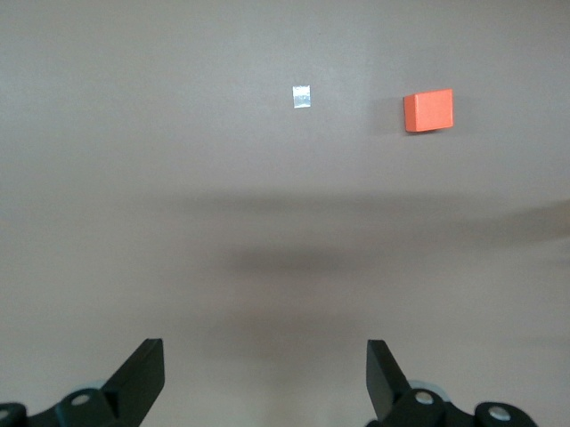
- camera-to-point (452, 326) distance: 23 in
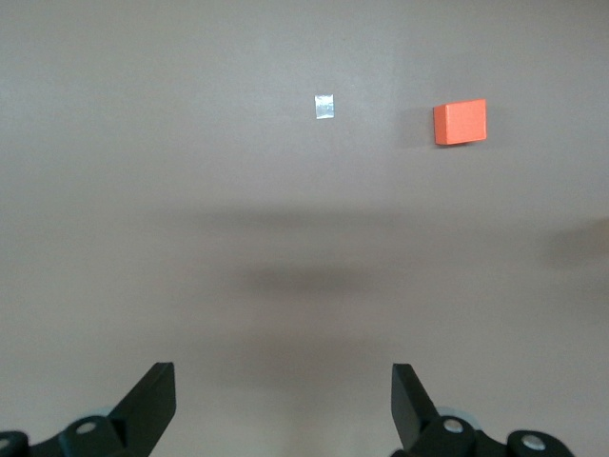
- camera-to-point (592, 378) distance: 23 in
